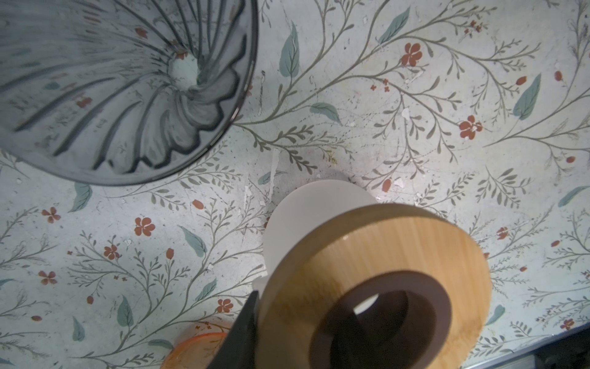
Q: Is the spot at pixel <514, 106> nearer than 8.3 cm to the camera or not?
A: No
Q: Say the depth of the spot at pixel <182, 85>. No need to be exact. Reply in plain English.
A: Its depth is about 15 cm.
Q: Estimate the distance that separates the spot at pixel <514, 106> and the spot at pixel <165, 99>. No need to be exact. Reply in plain English.
A: It's about 27 cm.
